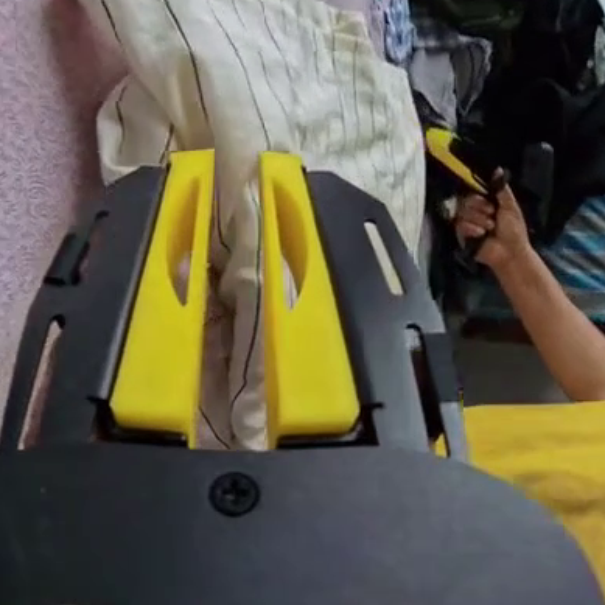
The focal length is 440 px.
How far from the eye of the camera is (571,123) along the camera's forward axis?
86.1 centimetres

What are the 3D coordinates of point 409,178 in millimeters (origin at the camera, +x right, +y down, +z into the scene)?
(126, -135, 483)

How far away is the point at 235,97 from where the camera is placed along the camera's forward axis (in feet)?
0.574

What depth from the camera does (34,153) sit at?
0.164 m

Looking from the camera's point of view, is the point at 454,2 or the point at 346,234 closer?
the point at 346,234

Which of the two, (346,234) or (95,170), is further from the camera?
(95,170)

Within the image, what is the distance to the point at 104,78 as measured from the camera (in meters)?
0.188

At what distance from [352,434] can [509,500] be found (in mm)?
27

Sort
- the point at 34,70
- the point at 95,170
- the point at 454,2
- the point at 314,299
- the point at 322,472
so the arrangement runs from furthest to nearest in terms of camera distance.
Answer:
the point at 454,2 → the point at 95,170 → the point at 34,70 → the point at 314,299 → the point at 322,472

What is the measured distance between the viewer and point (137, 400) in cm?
6.9

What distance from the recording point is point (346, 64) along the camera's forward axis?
1.194 ft

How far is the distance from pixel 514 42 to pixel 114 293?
0.976m

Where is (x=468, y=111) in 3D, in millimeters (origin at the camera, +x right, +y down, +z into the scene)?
(366, -375, 839)

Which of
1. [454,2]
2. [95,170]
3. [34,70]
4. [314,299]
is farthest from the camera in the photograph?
[454,2]

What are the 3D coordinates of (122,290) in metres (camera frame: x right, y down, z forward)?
(-0.034, -0.001, 0.079)

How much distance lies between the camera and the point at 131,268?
83 millimetres

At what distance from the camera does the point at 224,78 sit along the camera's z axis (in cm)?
17.2

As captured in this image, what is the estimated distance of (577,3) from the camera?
2.470 feet

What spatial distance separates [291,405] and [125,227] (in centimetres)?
5.2

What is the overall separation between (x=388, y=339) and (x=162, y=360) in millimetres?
40

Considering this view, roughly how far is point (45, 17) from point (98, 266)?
0.525ft
